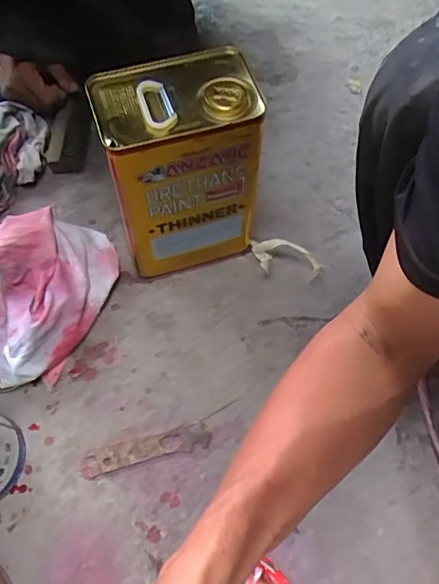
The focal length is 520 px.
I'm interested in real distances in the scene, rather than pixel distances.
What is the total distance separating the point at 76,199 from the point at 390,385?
0.548m

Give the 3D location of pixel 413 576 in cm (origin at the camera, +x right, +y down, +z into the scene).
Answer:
(20.7, 30.2, 54.6)

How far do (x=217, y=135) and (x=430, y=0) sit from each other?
648 mm

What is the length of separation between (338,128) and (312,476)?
62.6cm

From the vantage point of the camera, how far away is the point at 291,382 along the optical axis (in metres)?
0.363

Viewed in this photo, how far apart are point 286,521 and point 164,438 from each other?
0.308 m

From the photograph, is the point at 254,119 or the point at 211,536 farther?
the point at 254,119

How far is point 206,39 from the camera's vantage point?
93.1 cm

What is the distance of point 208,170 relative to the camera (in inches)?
22.12

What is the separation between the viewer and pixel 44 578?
541 millimetres

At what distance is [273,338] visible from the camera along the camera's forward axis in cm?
67.4

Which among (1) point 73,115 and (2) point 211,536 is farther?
(1) point 73,115

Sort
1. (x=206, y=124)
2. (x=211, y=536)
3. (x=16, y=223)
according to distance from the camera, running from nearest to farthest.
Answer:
(x=211, y=536) < (x=206, y=124) < (x=16, y=223)

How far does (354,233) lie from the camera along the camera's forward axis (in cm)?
74.1

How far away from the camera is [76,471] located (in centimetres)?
58.5

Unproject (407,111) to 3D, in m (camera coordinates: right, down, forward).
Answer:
(0.113, -0.108, 0.320)

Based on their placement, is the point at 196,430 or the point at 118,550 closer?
the point at 118,550

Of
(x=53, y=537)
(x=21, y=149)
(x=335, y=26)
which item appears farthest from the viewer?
(x=335, y=26)

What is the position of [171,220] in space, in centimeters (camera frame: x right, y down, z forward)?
(-5.5, -8.2, 60.8)

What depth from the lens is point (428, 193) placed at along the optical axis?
0.972 feet

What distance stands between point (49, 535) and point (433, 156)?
527 mm

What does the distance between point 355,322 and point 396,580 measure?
0.346 m

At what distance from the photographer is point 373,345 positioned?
366mm
